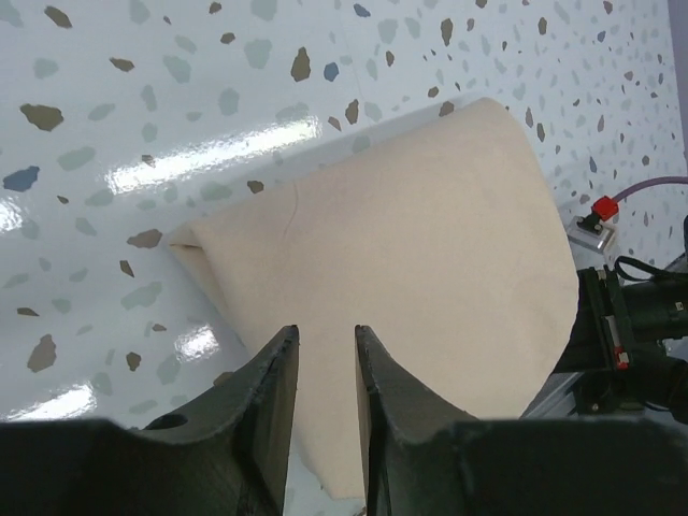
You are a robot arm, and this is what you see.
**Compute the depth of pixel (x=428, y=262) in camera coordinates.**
0.293 meters.

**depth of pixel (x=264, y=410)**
0.082 meters.

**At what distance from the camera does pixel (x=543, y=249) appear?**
0.349 meters.

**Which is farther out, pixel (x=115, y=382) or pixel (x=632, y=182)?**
Pixel (x=632, y=182).

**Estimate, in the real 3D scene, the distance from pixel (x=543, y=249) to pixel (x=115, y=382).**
0.334 meters.

